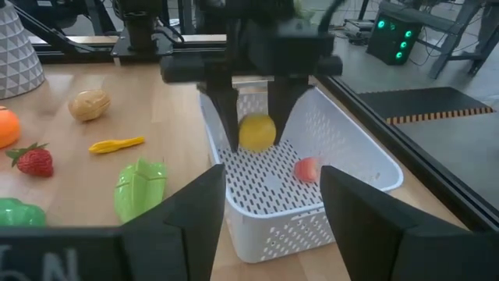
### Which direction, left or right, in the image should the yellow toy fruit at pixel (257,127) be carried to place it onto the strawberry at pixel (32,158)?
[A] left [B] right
[A] left

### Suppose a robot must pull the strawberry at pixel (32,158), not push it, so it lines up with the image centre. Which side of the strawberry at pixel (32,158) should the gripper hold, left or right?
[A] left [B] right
[B] right

